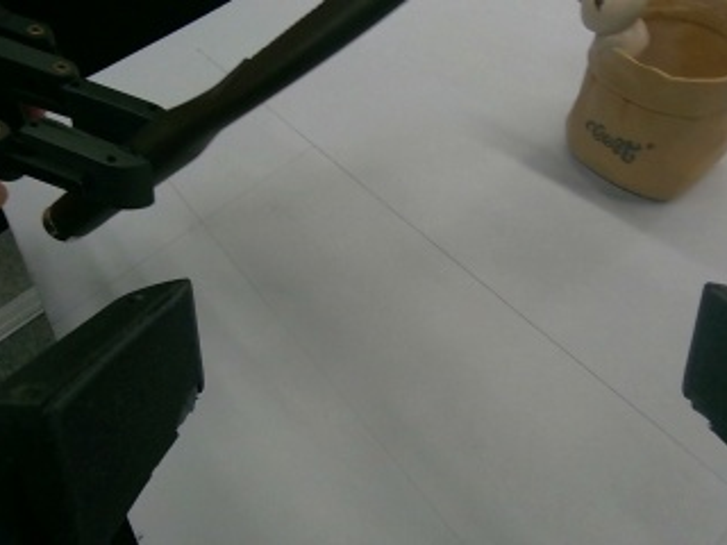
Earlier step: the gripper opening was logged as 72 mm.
(1) What is the distance between the camera and the spot at pixel 366,244 (inches)?
Solution: 11.3 in
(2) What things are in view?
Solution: There is a tan pot with a white figure on its rim, a long dark stick-like object, dark gripper parts and a pale tabletop with creases.
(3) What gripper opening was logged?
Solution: 72 mm
(4) the depth at the spot at pixel 248,414 (inches)?
Solution: 9.7 in
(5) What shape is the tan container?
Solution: It is round, like a small pot or bucket that narrows toward the base.
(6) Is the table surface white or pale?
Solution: Yes, it's pale.
(7) Which is further off, the spot located at 241,87 or the cup located at 669,103?
Solution: the cup
